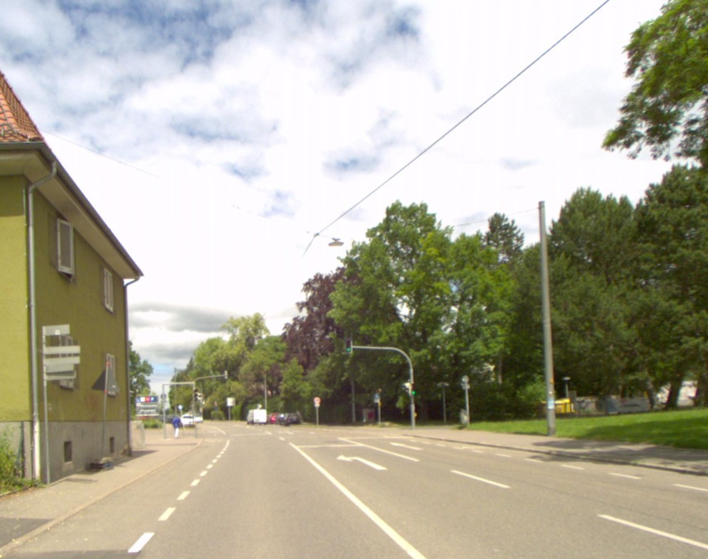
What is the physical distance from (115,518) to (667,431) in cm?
2117

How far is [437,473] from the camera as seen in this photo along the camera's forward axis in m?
13.7

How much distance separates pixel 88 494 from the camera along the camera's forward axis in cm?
1051

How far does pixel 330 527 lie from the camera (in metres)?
7.51

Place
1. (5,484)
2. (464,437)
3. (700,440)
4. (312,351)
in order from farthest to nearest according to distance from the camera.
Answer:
(312,351)
(464,437)
(700,440)
(5,484)

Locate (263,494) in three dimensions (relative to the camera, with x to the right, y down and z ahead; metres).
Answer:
(-1.78, 4.15, 10.55)

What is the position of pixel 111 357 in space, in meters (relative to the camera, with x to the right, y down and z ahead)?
(-7.83, 2.34, 17.36)

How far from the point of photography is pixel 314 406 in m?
69.0

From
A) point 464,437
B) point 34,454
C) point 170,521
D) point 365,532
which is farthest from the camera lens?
point 464,437

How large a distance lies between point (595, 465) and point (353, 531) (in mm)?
10955

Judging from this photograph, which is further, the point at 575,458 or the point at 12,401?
the point at 575,458

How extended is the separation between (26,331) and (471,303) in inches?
1649

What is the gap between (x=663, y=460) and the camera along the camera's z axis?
15853 millimetres

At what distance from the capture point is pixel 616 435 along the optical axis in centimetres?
2294

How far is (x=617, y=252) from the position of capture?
139 feet

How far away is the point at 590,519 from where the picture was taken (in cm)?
818

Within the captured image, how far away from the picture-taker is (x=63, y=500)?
9637 millimetres

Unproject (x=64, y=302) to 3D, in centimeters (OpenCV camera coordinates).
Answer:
(-718, 45, 1340)

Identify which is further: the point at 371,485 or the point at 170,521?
the point at 371,485

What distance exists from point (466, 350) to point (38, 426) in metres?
37.7

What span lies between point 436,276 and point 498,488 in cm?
3655

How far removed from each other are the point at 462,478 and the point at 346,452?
8.40 metres

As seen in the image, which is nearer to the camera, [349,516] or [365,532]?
[365,532]
